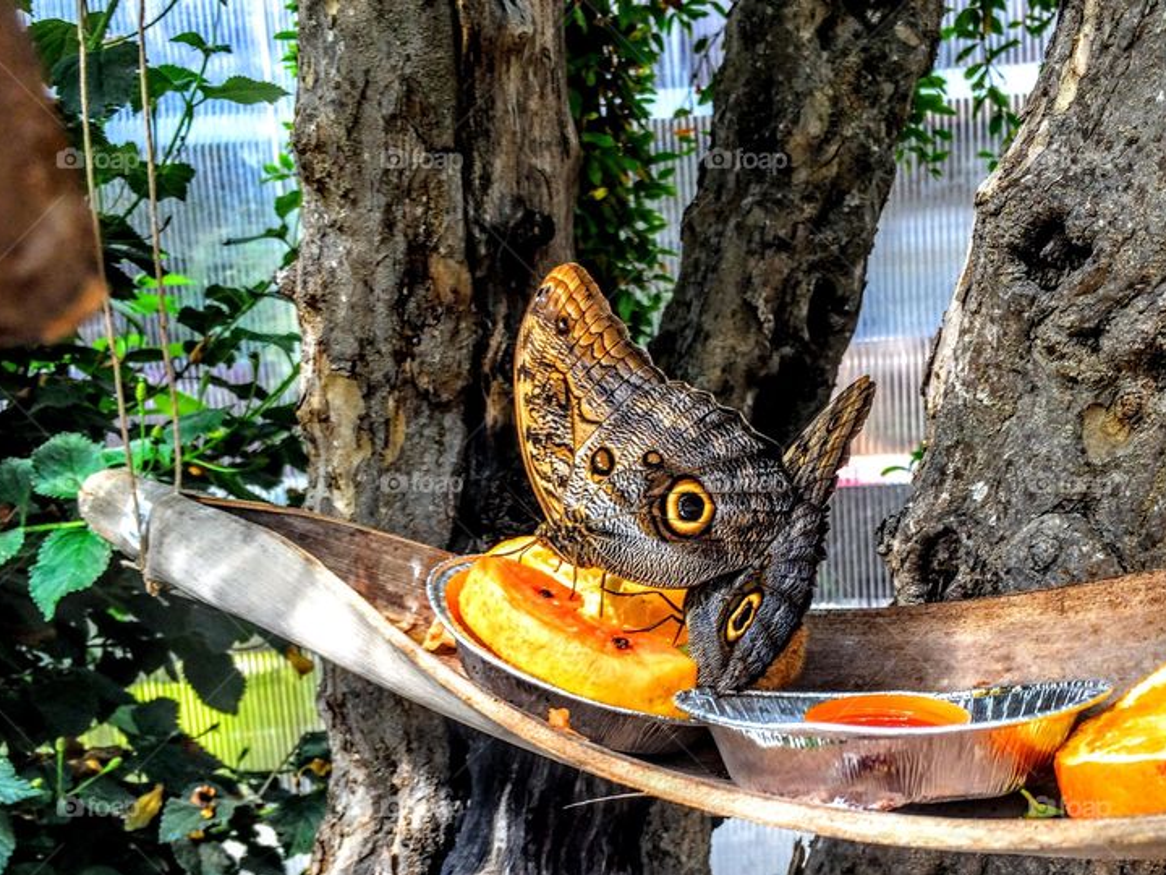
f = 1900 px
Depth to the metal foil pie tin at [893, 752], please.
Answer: Approximately 387 millimetres.
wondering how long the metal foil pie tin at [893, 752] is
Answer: Approximately 82 millimetres.
